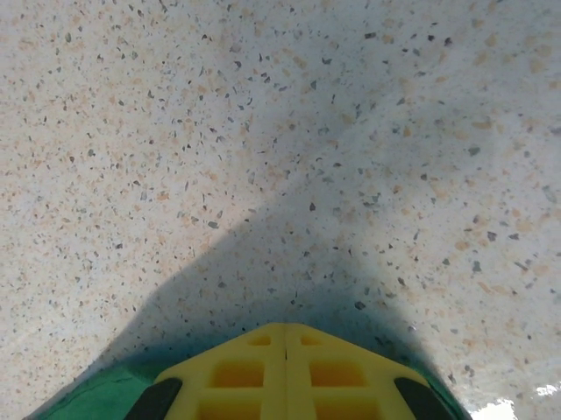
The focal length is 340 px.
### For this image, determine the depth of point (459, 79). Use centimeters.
About 10.0 centimeters from the camera.

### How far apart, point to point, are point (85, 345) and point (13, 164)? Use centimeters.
Close to 10.9 centimeters.

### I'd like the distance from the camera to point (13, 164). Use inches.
7.4 inches, roughly.

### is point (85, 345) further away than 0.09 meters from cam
yep

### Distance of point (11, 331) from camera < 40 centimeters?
yep

